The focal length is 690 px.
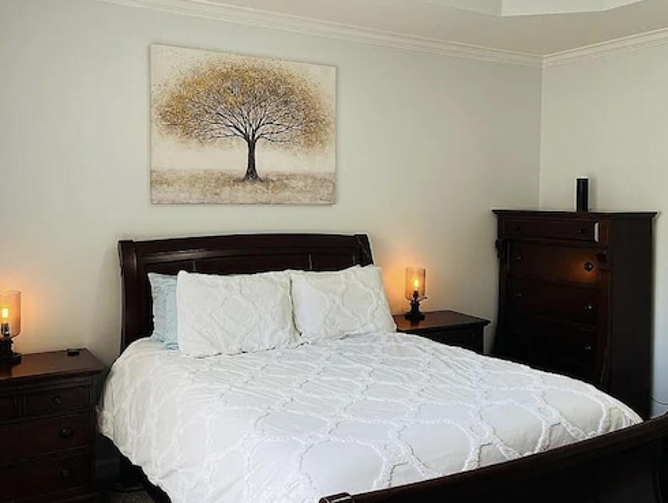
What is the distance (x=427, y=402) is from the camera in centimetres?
253

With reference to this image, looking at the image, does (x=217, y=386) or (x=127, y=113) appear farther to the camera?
(x=127, y=113)

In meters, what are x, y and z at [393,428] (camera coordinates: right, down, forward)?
(0.19, 0.57, 2.25)

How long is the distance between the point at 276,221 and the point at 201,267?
584 mm

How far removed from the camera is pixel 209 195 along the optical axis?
12.8ft

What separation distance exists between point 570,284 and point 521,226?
1.83 ft

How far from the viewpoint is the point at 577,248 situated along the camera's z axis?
434cm

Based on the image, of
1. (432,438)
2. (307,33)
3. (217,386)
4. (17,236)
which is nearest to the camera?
(432,438)

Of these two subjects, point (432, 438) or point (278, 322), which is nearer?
point (432, 438)

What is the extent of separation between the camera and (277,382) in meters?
2.84

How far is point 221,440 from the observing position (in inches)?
92.8

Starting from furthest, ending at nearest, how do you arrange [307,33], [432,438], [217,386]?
[307,33] → [217,386] → [432,438]

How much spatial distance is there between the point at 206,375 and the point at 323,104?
78.2 inches

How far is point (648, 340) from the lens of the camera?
444 cm

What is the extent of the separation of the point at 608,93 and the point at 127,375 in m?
3.58

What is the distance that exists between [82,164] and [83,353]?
96 centimetres

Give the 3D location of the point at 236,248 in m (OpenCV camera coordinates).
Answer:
(-0.55, -0.02, 3.90)

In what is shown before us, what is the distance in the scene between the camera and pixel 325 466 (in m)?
1.99

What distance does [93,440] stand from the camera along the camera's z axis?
3.21 meters

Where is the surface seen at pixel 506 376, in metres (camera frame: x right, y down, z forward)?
(0.72, 0.52, 2.90)

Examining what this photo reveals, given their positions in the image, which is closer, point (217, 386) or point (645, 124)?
point (217, 386)

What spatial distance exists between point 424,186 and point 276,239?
1.22 m

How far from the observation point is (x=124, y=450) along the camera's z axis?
10.3ft
